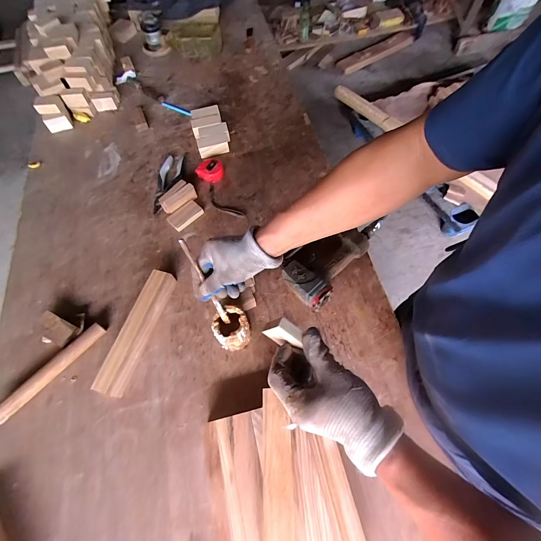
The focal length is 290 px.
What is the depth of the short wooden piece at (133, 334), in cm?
59.6
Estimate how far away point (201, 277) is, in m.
0.481
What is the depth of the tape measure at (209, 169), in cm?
78.6
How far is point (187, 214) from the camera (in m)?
0.725
